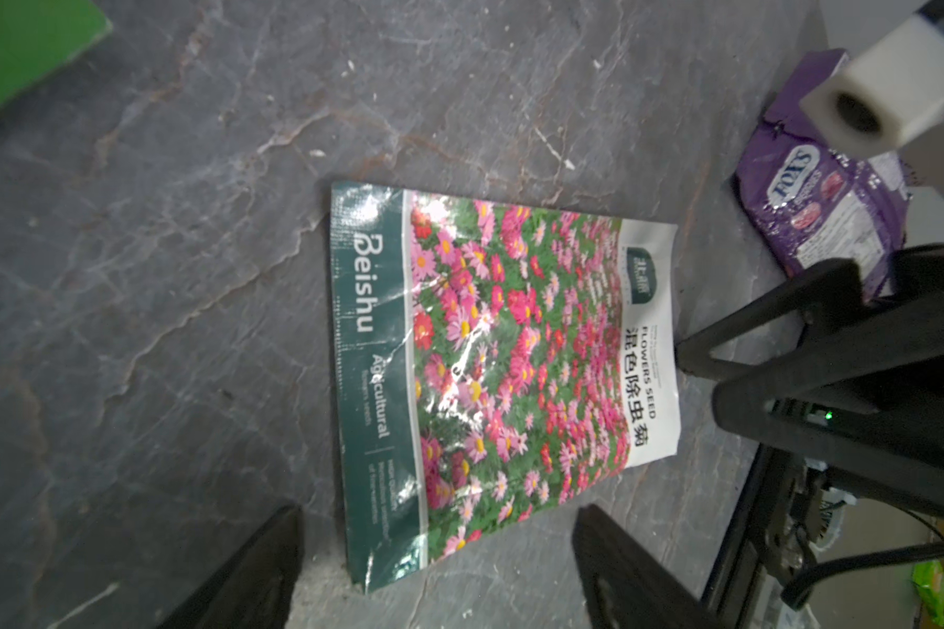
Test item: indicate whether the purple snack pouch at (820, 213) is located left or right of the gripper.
right
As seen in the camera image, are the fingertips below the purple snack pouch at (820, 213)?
yes
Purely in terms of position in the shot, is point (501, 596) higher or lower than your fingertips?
lower
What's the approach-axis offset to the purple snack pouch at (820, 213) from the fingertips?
16.9 cm
